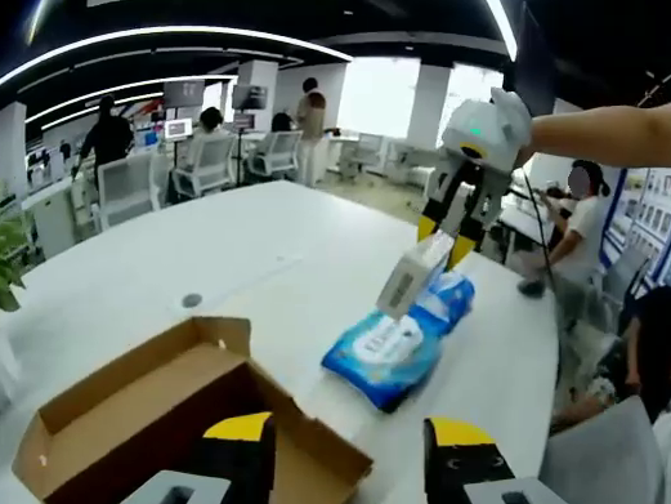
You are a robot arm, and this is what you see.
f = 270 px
Between the rounded table at column 245, row 257 and the spot at column 520, row 160, the more distant from the lens is the rounded table at column 245, row 257.
The estimated depth of the open brown cardboard shoe box at column 170, row 432 from the camera is 0.176 m.
From the lens, the spot at column 389, row 355 is about 0.325 m away.
In terms of distance to the camera, between the spot at column 394, row 277 and the spot at column 505, row 286 the larger belongs to the spot at column 505, row 286.
Measured from the camera, the spot at column 411, row 438 is 0.258 m away.
